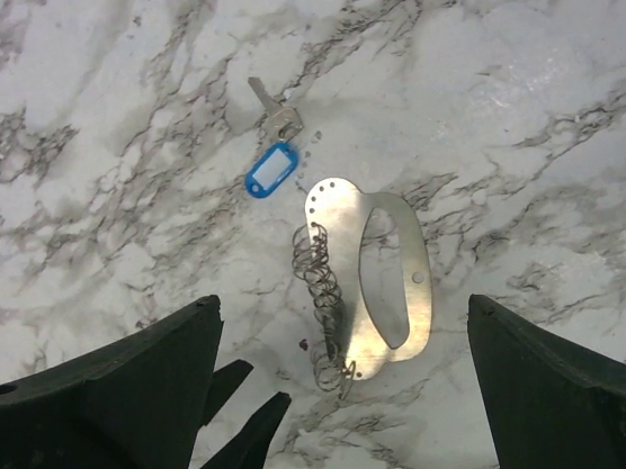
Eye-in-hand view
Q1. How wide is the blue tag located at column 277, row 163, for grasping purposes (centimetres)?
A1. Roughly 2.4cm.

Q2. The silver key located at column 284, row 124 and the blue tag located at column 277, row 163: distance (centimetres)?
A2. ~2.8cm

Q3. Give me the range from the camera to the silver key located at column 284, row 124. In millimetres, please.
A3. Roughly 313mm from the viewpoint.

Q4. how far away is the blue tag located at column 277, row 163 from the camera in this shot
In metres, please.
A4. 0.317m, roughly.

